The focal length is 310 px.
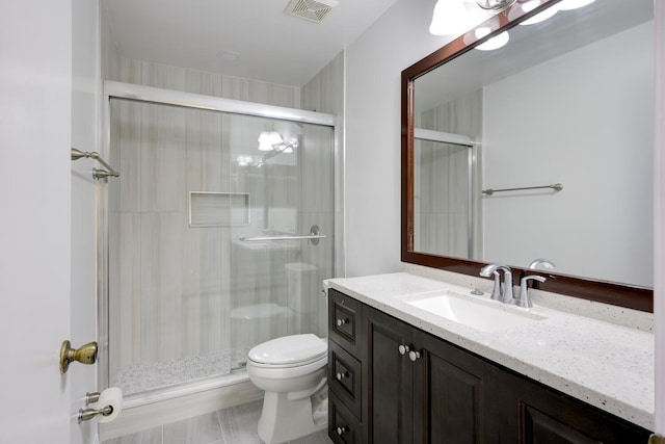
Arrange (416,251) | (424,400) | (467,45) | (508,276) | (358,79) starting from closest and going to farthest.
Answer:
(424,400), (508,276), (467,45), (416,251), (358,79)

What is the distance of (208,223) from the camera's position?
2453 millimetres

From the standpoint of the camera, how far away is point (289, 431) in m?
1.76

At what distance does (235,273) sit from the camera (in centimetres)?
239

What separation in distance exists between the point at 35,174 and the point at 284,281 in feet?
6.83

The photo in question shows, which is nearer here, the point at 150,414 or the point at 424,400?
the point at 424,400

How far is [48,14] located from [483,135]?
1.44 m

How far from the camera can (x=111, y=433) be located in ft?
5.87

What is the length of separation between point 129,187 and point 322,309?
5.72ft

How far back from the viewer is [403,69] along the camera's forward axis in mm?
1777

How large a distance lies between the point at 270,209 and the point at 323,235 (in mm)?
453

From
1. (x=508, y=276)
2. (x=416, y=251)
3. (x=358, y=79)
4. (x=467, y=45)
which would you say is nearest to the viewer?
(x=508, y=276)

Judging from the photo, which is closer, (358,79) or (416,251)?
(416,251)

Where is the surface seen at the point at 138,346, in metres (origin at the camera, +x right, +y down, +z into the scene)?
(-1.48, 0.95, 2.40)

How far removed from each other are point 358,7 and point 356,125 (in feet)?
2.25

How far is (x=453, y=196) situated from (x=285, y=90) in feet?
7.02

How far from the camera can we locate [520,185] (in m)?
1.25

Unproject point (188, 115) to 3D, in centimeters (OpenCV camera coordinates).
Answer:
(-105, -78, 230)

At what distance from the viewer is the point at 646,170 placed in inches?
35.1

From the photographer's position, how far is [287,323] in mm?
2498

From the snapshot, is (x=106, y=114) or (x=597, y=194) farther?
(x=106, y=114)

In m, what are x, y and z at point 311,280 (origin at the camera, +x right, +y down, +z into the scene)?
(-0.17, 0.47, 2.53)

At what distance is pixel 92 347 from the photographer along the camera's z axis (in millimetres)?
669
